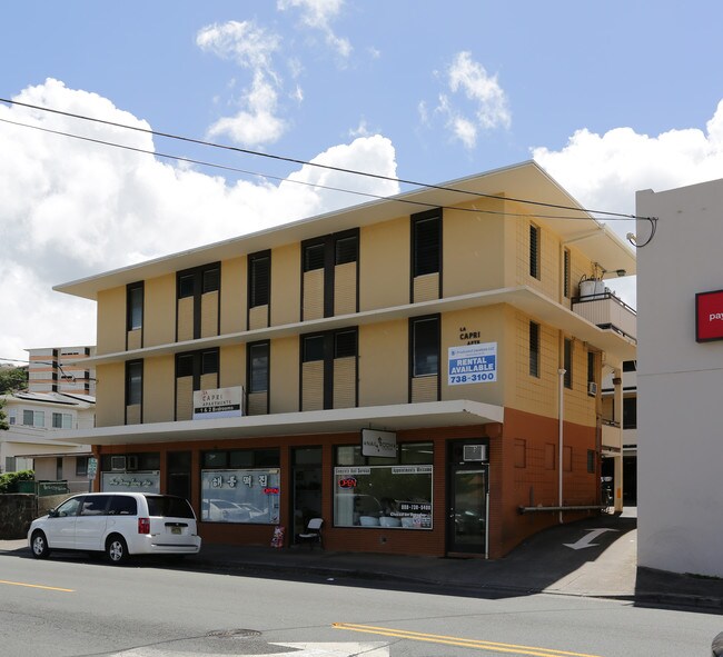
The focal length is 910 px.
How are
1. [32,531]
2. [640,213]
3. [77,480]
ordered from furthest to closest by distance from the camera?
[77,480]
[32,531]
[640,213]

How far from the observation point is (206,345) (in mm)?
26906

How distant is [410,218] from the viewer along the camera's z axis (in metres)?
22.8

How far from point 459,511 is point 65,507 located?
30.6 feet

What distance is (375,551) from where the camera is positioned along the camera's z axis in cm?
2211

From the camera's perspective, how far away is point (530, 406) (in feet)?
73.0

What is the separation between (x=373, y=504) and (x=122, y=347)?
37.7 feet

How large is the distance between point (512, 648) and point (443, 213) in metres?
13.9

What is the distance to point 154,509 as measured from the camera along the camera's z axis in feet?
66.8

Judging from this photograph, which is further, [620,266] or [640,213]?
[620,266]

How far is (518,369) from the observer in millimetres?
21703

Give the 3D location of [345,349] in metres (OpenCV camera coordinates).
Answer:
(-0.42, 0.55, 23.98)

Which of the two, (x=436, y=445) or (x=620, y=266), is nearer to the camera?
(x=436, y=445)

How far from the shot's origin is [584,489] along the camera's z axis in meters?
25.6

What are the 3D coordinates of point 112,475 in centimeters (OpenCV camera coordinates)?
(-813, 480, 2989)

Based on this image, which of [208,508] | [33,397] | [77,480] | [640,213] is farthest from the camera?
[33,397]

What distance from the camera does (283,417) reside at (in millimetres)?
21891

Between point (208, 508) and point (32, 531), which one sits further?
point (208, 508)

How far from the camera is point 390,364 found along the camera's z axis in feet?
74.9

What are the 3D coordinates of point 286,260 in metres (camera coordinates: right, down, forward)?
(-2.09, -1.89, 25.44)

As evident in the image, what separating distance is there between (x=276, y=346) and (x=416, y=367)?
4866mm

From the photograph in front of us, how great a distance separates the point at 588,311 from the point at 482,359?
4.96 meters

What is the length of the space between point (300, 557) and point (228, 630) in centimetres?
1095
